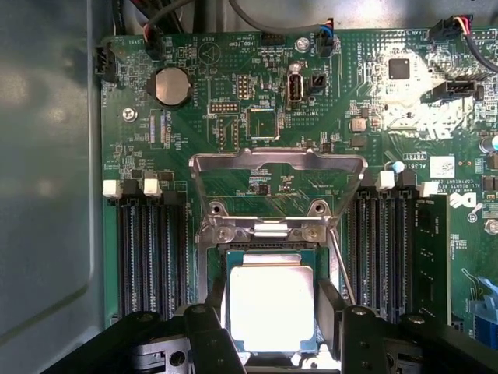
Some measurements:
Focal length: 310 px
1. Check which of the coin battery near (171, 85) and the cpu near (270, 300) is farther from the camera.
The coin battery.
2. Ignore everything else; how wide is the coin battery near (171, 85)? A rough figure will do. Say it as you would aloud.
Twenty-three millimetres.
